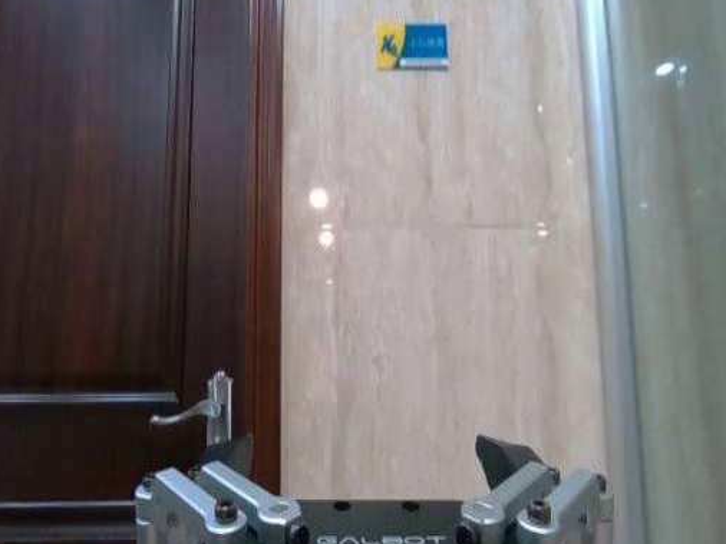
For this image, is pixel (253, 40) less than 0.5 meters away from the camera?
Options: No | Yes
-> No
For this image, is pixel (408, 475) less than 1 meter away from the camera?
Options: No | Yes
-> Yes
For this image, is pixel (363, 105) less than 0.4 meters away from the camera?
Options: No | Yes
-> No
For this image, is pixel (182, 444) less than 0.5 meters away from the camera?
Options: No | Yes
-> No
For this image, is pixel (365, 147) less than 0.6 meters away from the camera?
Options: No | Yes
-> No
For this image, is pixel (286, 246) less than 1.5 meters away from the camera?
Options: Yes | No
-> Yes
